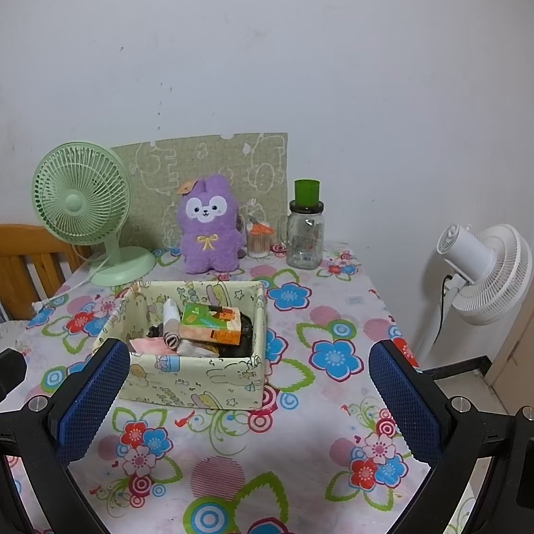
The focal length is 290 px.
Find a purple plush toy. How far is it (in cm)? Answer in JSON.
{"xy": [207, 212], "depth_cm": 61.7}
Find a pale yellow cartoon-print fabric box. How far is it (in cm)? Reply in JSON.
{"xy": [231, 383], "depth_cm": 29.4}
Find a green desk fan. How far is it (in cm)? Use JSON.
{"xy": [80, 186], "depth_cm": 45.5}
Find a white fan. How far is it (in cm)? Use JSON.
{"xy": [491, 262], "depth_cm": 54.4}
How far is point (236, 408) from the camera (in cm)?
31.5
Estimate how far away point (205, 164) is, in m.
0.663
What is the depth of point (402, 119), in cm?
59.3
